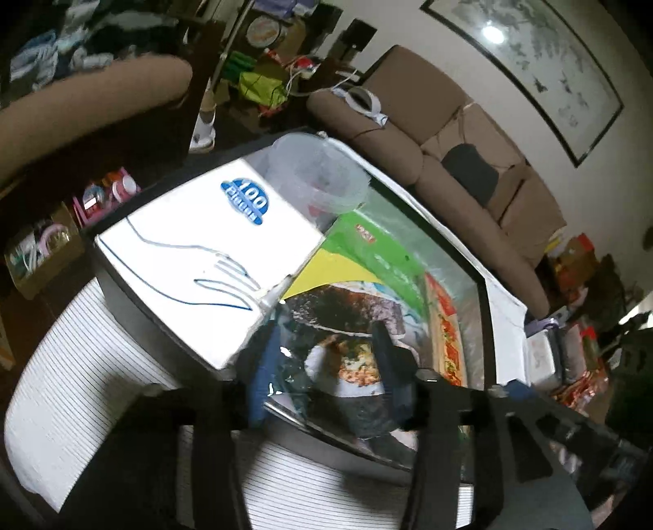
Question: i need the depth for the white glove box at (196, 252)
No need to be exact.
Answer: 12 centimeters

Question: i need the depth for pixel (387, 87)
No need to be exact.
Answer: 123 centimeters

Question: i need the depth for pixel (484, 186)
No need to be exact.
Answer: 123 centimeters

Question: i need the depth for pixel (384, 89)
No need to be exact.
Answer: 124 centimeters

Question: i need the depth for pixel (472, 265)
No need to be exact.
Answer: 31 centimeters

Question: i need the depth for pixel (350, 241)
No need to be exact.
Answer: 21 centimeters

